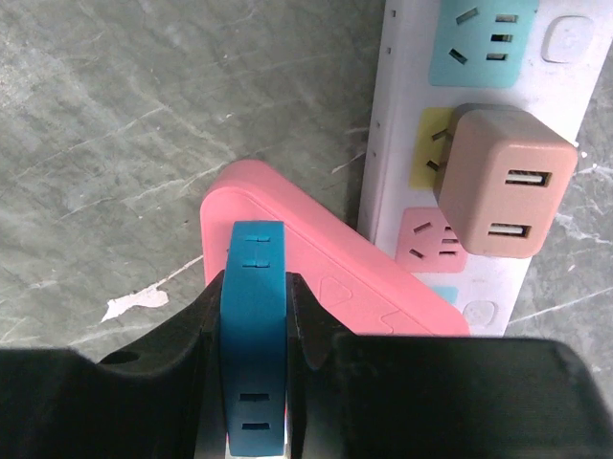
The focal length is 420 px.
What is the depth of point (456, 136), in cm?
15.1
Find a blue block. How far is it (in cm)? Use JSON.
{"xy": [252, 296], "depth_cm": 10.5}
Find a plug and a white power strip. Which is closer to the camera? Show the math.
Plug: at (506, 167), depth ~ 12.5 cm
White power strip: at (574, 26), depth ~ 14.5 cm
Comparison: 12.5 < 14.5
Closer to the camera: plug
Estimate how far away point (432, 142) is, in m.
0.17
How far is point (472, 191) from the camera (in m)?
0.14
